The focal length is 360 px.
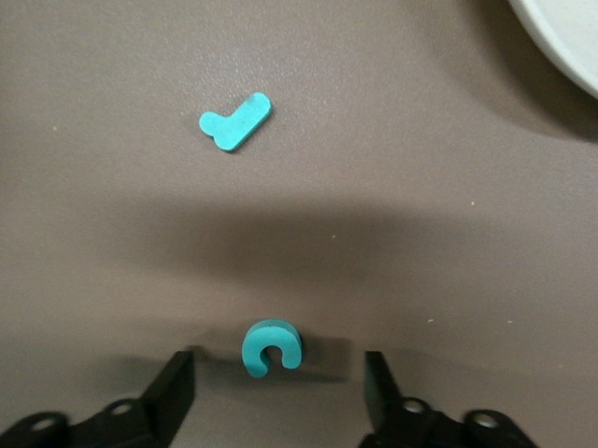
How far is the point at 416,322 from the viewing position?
157 millimetres

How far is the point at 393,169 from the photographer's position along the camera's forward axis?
0.14 metres

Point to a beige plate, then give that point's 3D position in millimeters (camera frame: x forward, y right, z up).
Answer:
(561, 38), at (119, 86, 63)

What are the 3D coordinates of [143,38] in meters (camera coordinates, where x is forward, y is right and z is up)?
(0.131, -0.058, 0.069)

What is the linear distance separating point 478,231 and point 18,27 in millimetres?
190

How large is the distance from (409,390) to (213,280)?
0.331 ft

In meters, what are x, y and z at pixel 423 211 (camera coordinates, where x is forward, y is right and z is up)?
(0.148, 0.050, 0.007)

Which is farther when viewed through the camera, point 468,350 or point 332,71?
point 468,350

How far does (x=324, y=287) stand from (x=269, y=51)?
0.10 meters

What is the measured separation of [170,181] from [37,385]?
0.11 meters

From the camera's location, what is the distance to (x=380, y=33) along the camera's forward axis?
135 mm

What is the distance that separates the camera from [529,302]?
15.8cm

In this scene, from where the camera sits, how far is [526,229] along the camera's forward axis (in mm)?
152

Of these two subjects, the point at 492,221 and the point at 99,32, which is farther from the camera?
the point at 492,221

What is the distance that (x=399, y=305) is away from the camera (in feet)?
0.51

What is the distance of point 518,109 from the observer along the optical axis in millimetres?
142

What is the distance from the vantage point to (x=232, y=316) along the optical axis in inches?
5.99
